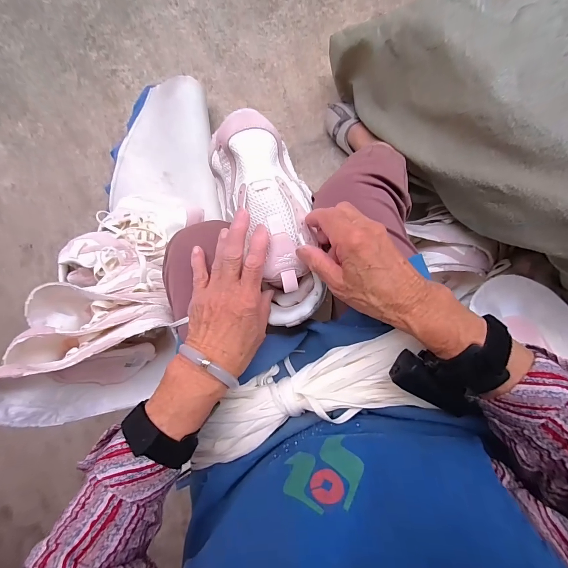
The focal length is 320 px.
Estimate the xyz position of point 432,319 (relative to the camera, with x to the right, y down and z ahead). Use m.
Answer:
(0.116, 0.028, 0.250)

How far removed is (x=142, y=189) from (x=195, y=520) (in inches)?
26.02

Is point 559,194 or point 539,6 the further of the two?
point 539,6

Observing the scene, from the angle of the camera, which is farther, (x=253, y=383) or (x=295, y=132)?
(x=295, y=132)

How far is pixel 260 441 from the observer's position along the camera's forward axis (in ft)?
1.12

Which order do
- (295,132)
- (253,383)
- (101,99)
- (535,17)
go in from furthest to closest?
(101,99), (295,132), (535,17), (253,383)

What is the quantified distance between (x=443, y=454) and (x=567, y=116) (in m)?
0.43

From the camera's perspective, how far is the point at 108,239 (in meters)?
0.57

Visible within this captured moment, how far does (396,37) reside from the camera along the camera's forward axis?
1.737 feet

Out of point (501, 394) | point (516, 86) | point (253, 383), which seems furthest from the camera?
point (516, 86)

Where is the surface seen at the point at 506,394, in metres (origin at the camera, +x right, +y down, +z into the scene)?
(0.167, 0.083, 0.240)

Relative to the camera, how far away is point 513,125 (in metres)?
0.42

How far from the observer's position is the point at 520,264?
0.59 meters

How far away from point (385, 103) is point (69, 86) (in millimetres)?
854

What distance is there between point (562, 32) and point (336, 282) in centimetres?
60.1

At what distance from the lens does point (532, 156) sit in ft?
1.34

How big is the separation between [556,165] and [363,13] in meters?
0.65

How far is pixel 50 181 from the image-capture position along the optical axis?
2.837ft

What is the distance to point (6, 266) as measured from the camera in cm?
86.2

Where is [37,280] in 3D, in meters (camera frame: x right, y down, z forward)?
(-0.647, -0.009, 0.835)

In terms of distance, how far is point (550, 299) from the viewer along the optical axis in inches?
20.56

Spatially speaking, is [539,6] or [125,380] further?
[539,6]

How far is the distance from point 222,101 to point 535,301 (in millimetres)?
805
